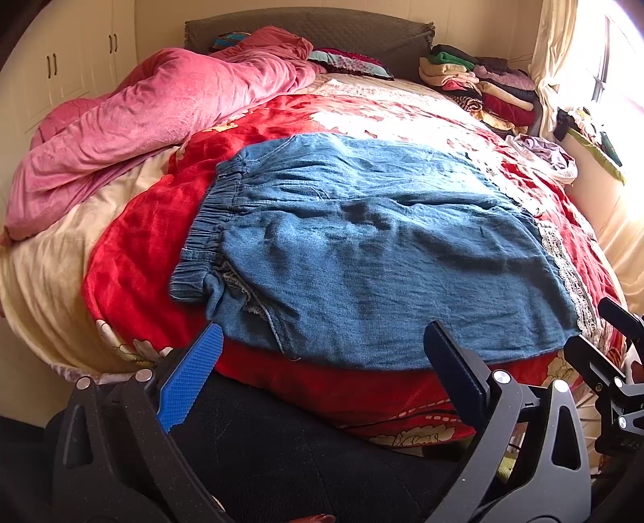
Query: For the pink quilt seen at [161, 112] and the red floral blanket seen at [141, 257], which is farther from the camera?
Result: That's the pink quilt.
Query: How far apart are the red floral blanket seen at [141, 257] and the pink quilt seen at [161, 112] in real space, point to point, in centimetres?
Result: About 29.5 cm apart.
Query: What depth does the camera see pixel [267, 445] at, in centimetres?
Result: The camera is 12.7 cm from pixel [267, 445].
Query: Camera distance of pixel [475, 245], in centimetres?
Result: Estimated at 22.6 cm.
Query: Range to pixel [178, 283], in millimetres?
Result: The camera is 173 mm from pixel [178, 283].
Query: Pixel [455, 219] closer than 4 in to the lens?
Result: No
